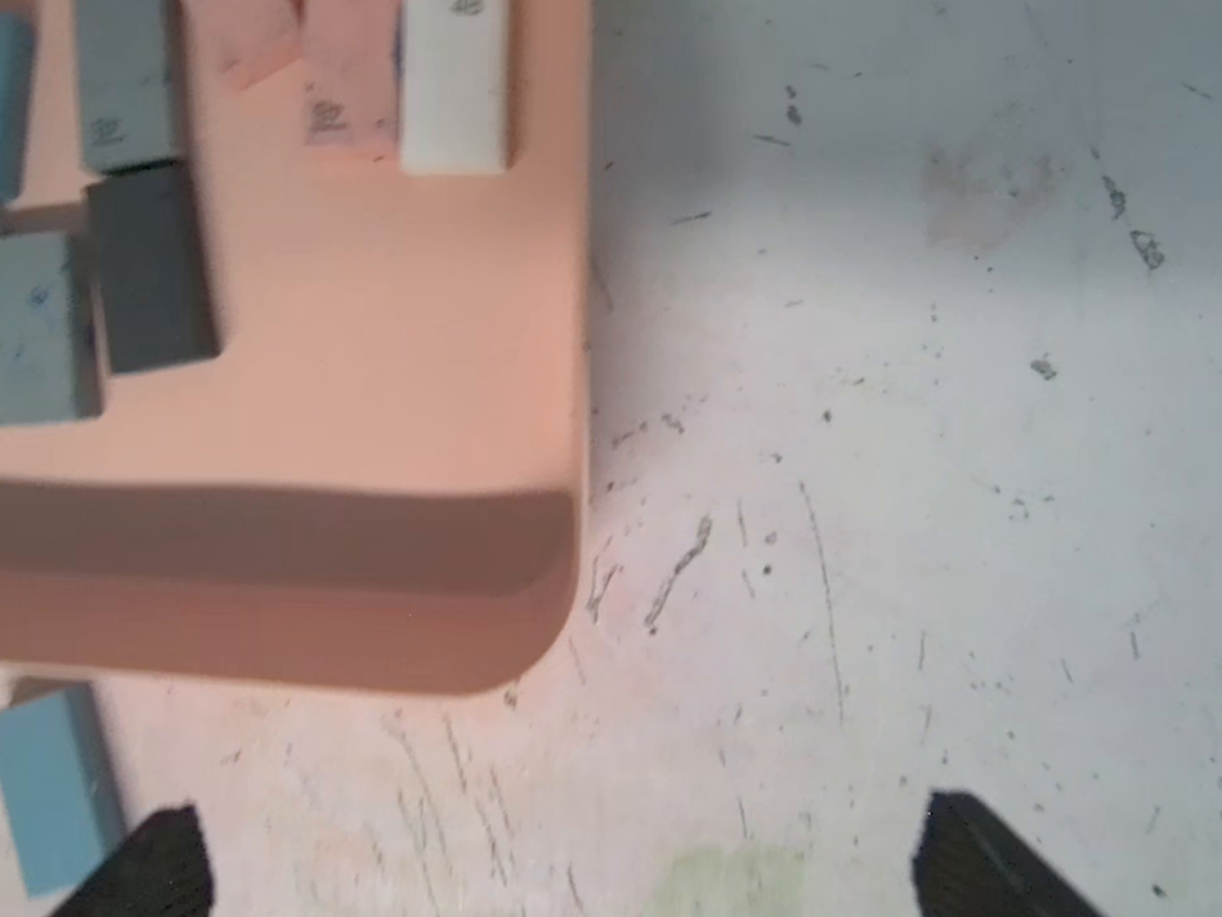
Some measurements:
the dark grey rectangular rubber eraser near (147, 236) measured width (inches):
1.1
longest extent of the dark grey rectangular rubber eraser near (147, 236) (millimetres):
47
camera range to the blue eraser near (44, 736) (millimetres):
220
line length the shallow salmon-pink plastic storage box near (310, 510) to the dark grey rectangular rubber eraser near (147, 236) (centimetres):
7.5
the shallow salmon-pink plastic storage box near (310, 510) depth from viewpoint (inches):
8.6
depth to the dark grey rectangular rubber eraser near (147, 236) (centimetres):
21.5
